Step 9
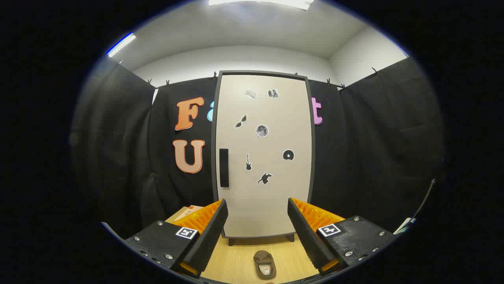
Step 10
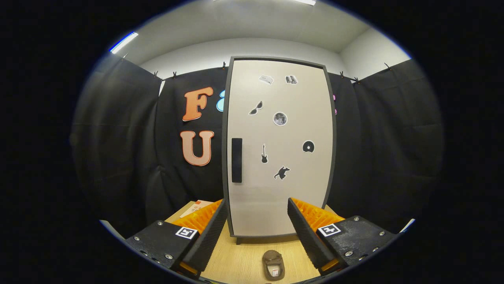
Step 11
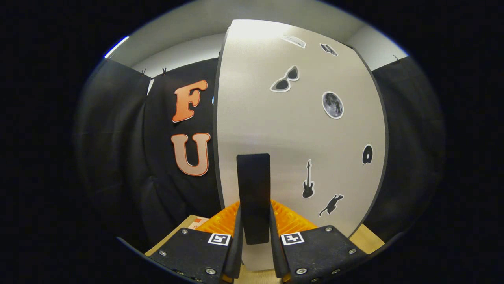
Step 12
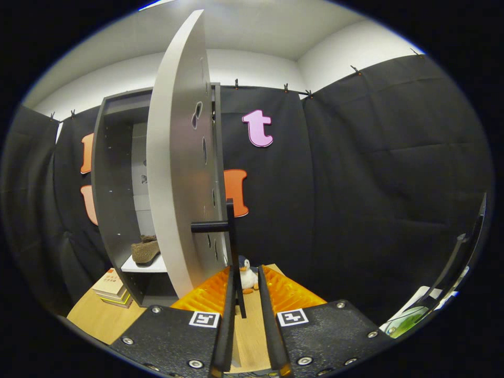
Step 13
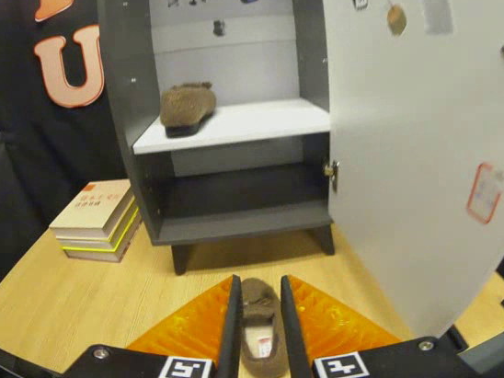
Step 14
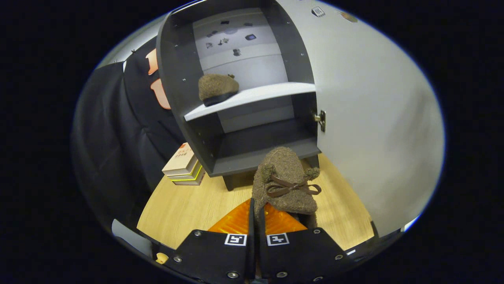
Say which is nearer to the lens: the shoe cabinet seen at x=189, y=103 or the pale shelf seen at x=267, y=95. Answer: The pale shelf.
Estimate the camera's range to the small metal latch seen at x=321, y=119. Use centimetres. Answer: 28.4 cm.
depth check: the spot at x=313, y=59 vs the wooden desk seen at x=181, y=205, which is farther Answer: The wooden desk seen at x=181, y=205.
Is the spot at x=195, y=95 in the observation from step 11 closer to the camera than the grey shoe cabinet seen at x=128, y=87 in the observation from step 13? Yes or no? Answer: No.
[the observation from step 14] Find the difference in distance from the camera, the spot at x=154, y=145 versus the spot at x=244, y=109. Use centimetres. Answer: 38.2 cm.
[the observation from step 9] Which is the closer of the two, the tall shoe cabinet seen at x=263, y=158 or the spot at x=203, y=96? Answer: The tall shoe cabinet seen at x=263, y=158.
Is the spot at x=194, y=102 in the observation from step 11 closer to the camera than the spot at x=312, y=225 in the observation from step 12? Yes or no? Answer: Yes.
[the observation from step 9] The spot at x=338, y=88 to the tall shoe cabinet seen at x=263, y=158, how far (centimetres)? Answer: 142.6 cm.
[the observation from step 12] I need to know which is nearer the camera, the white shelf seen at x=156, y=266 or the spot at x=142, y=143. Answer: The white shelf seen at x=156, y=266.
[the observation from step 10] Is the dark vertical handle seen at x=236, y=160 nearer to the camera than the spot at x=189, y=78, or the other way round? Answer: The dark vertical handle seen at x=236, y=160.
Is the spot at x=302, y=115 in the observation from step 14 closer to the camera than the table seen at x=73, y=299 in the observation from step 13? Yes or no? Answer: Yes.
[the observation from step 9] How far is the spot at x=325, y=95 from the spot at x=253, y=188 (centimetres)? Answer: 126.2 cm.
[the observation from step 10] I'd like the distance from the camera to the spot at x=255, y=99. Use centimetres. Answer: 38.9 cm.
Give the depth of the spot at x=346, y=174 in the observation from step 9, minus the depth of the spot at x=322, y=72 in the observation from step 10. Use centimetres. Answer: 66.8 cm.
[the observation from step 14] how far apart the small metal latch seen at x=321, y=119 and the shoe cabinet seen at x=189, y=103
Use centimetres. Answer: 35.4 cm.
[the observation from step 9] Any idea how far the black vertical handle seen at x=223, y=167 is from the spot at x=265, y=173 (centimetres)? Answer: 14.7 cm.
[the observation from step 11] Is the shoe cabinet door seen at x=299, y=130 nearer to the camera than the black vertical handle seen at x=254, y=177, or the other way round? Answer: The black vertical handle.
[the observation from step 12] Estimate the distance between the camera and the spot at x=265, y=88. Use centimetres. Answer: 108.8 cm.
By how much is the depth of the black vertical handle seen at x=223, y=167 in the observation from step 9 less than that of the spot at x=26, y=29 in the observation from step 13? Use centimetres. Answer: 33.1 cm.
